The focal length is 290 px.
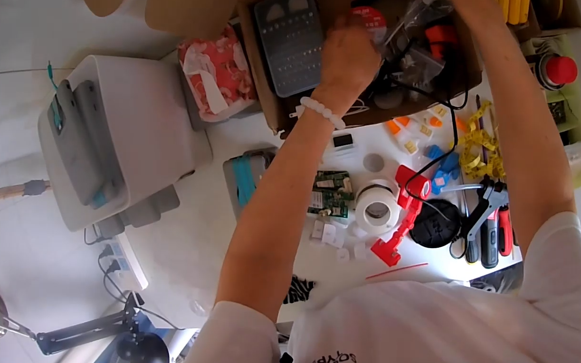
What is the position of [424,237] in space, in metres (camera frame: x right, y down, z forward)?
(0.225, 0.099, 0.455)

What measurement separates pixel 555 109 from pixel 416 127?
0.261 m

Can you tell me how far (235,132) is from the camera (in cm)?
49.5

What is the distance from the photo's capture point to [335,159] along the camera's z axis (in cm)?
46.0

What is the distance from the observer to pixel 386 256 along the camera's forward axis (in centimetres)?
45.2

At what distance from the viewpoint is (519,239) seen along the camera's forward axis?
232 millimetres

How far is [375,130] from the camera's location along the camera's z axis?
1.417 feet

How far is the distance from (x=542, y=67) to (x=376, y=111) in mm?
239

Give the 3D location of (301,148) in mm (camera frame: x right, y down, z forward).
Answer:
(11, -34, 302)

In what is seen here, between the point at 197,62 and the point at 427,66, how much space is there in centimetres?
32.1

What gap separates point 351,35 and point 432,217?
321 mm

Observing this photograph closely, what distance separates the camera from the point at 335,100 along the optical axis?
30.1 centimetres

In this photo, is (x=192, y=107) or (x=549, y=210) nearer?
(x=549, y=210)

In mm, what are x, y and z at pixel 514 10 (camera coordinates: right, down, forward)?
(258, -215, 230)

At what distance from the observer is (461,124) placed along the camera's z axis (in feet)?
1.265

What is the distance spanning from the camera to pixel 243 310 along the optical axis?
0.224 metres

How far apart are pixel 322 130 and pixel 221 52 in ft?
0.674

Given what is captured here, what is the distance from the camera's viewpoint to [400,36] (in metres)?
0.378

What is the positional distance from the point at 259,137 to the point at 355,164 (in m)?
0.165
